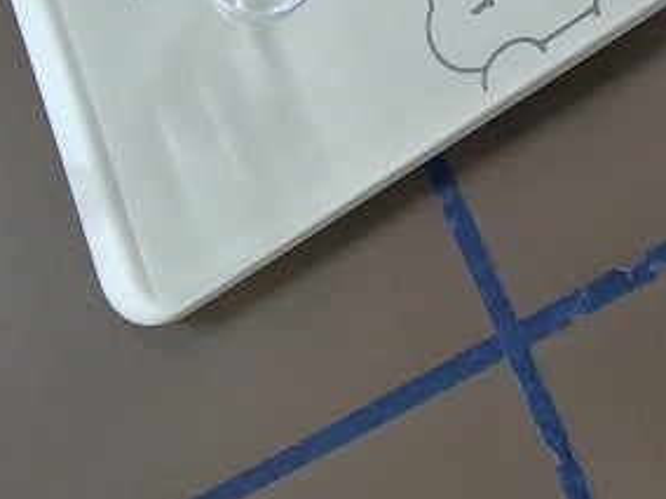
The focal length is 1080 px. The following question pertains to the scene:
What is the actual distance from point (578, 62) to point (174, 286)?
0.675 ft

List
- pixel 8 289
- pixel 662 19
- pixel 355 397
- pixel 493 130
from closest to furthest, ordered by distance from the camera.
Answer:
pixel 662 19, pixel 493 130, pixel 355 397, pixel 8 289

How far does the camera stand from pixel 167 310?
0.48 meters

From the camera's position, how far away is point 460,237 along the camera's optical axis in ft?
1.33

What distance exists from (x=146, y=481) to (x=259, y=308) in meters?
0.10

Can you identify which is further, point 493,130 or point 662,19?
point 493,130

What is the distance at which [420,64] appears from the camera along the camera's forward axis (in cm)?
41.8

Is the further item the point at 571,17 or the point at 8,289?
the point at 8,289

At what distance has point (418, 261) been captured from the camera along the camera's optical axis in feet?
1.36

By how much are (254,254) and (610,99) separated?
0.16 metres

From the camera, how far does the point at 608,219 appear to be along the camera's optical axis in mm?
369

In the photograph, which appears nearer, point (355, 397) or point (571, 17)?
point (571, 17)

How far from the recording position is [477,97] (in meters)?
0.40

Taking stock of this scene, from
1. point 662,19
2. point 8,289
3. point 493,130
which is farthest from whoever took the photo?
point 8,289

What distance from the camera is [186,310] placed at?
466 mm

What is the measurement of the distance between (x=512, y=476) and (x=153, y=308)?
0.595 feet

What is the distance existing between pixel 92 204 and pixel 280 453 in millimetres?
147

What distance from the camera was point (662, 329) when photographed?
35.4 centimetres

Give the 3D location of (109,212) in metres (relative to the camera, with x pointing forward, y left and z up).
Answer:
(0.506, 0.099, 0.017)

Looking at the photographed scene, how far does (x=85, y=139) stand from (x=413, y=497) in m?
0.23

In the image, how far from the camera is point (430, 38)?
41.7 centimetres

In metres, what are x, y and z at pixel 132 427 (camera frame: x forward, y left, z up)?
(0.497, 0.088, -0.079)

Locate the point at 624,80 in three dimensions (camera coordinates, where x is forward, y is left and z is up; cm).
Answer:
(37.0, -10.1, 5.9)
